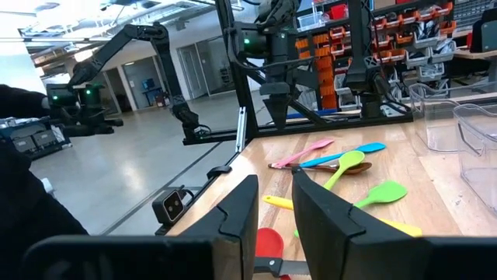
- Does the black-handled knife @ (273, 265) lie closer than 30 centimetres to the tips of the claw?
[A] No
[B] Yes
- [B]
